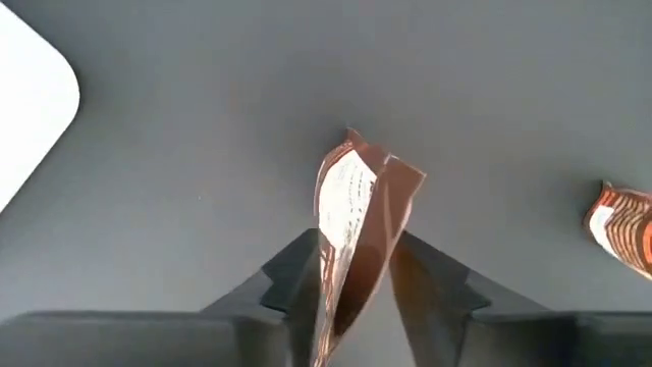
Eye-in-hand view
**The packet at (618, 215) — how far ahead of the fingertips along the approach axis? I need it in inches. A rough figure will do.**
3 in

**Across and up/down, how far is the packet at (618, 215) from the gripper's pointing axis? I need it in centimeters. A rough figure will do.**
15 cm to the right, then 2 cm down

